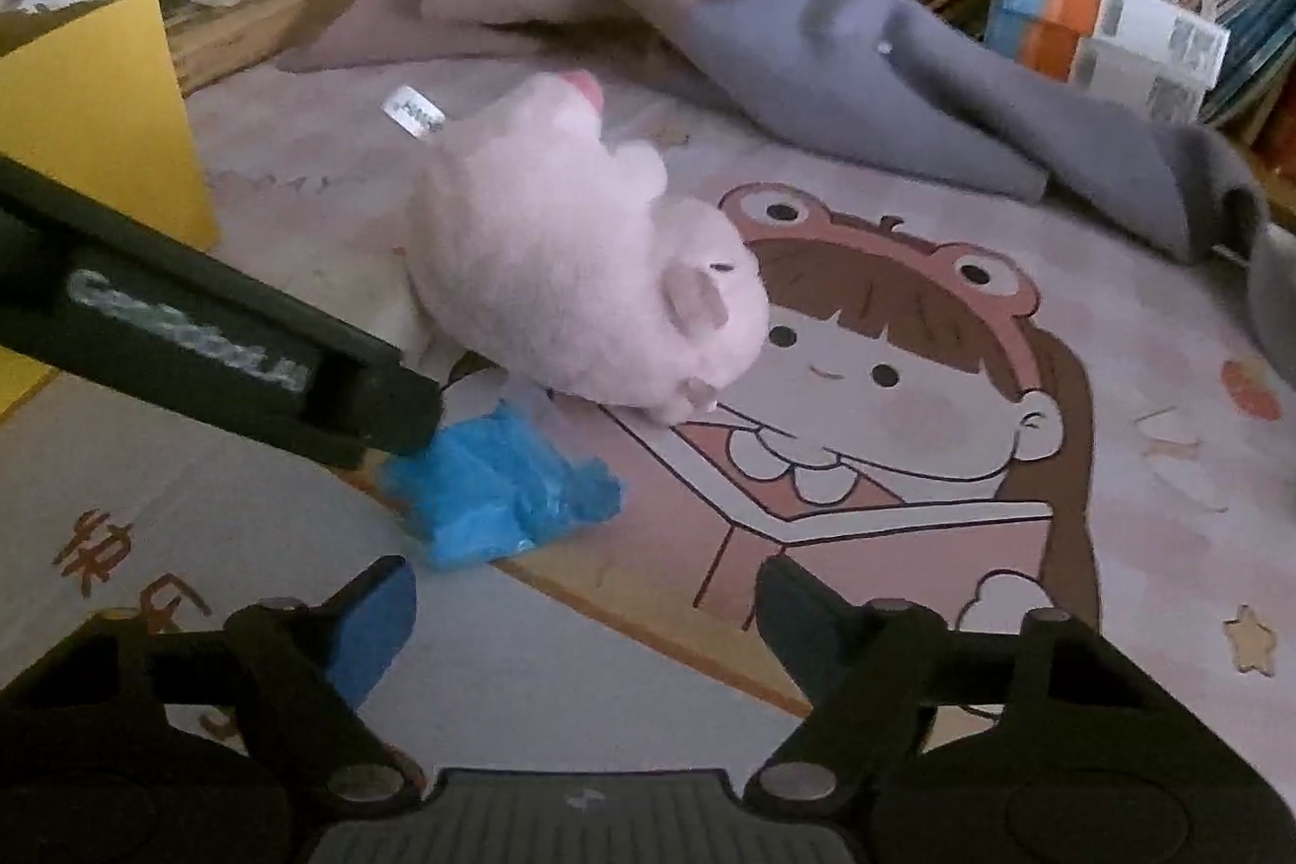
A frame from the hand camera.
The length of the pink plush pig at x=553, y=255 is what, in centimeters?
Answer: About 10.9 cm.
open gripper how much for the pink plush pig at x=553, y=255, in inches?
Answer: Looks like 2.8 in.
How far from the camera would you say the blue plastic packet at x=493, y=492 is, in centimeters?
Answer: The camera is 17.2 cm from the blue plastic packet at x=493, y=492.
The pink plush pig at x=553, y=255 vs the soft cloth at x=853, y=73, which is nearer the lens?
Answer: Going with the pink plush pig.
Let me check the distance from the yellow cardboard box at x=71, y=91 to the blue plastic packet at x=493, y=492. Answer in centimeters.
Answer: They're about 21.0 cm apart.
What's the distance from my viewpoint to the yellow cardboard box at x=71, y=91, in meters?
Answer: Its depth is about 0.201 m.
